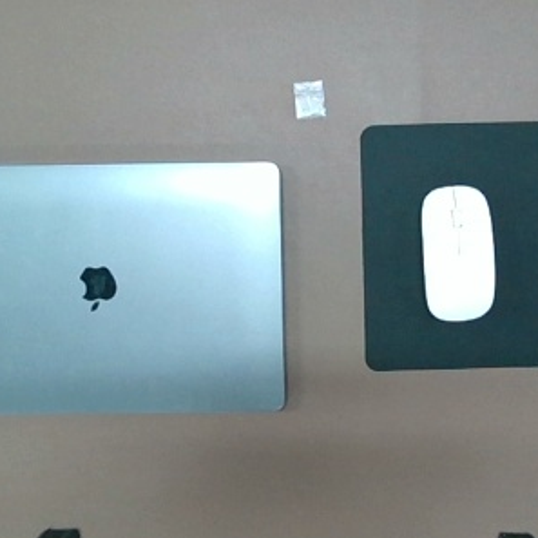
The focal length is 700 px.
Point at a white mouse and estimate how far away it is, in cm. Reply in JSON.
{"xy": [457, 212], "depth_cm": 58.0}
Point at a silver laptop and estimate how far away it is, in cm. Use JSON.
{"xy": [109, 285], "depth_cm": 59.2}
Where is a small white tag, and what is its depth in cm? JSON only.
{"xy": [307, 93], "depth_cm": 58.3}
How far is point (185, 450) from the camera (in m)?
0.61
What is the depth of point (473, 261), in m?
0.58
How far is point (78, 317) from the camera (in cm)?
59.6
